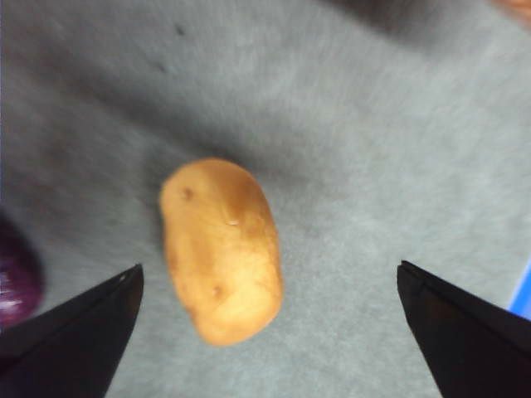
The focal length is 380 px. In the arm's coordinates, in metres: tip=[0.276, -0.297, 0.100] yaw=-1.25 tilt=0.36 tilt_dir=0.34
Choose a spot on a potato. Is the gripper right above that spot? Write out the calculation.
Potato: at (222, 248)
Going straight down, the gripper lands at: (272, 254)
Gap right in the image ≈ -0.023 m
Gap up in the image ≈ 0.004 m
Image right, in the arm's axes = (cos(yaw), sin(yaw)) = (cos(-1.25), sin(-1.25)) = (0.315, -0.949)
Image up, in the arm's axes = (-sin(yaw), cos(yaw)) = (0.949, 0.315)
Move = gap right * image right + gap up * image up = -0.023 * (0.315, -0.949) + 0.004 * (0.949, 0.315) = (-0.003, 0.023) m
Goal = tip + move = (0.276, -0.297) + (-0.003, 0.023) = (0.273, -0.274) m
Distance to move = sqrt((-0.003)^2 + 0.023^2) = 0.023 m
Lined up (within 0.02 m)? 0.023 >= 0.02, so no
